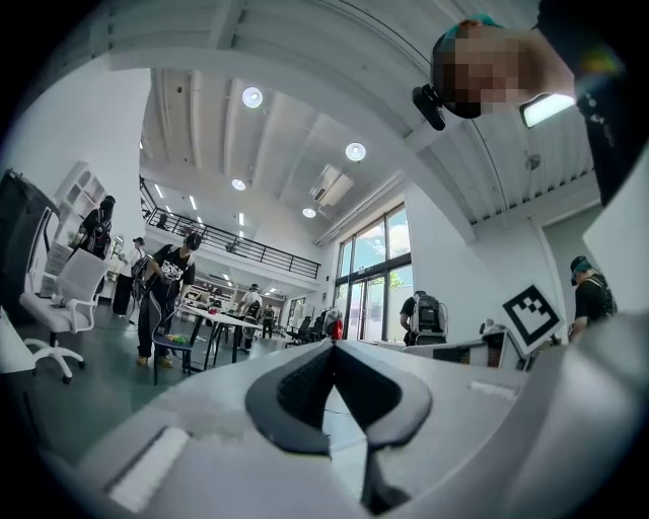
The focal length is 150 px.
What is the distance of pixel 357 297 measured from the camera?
4.51 m

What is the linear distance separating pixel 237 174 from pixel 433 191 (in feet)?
23.00

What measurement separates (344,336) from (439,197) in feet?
14.04

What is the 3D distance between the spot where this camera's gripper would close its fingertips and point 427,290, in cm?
297.6

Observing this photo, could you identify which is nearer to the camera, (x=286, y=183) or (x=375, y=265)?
(x=375, y=265)

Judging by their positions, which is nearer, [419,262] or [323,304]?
[419,262]

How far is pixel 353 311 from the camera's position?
4462 millimetres

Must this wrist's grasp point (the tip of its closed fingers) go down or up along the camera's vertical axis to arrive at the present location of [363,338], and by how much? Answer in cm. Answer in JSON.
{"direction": "down", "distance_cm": 195.6}

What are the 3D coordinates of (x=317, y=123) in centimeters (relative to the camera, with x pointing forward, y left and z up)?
(330.1, 27.2, 384.0)

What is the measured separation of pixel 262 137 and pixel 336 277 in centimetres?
548.1

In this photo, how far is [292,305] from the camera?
719.8cm

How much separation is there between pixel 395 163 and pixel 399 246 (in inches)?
111.03

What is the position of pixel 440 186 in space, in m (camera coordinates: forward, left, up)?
(1.293, -1.187, 0.817)

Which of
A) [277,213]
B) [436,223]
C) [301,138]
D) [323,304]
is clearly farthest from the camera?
[277,213]

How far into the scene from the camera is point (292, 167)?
4774 mm

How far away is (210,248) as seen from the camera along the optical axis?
468.6 cm

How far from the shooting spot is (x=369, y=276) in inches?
166.87

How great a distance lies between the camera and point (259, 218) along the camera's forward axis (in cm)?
654.6

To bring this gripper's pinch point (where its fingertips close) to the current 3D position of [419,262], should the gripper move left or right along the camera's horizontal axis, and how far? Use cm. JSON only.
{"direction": "right", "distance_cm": 180.1}

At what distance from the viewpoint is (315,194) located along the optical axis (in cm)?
457.5

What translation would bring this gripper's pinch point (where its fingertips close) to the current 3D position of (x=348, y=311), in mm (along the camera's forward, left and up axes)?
(4493, -629, -1459)

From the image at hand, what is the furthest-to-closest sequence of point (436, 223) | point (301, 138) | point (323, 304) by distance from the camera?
point (323, 304) > point (301, 138) > point (436, 223)

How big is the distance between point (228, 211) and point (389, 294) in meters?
7.57

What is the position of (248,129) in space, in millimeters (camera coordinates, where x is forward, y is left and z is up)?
(3686, 2567, 4376)

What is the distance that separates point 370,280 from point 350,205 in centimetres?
316.5

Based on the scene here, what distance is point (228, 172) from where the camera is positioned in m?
5.20

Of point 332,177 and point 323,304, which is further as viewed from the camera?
point 323,304
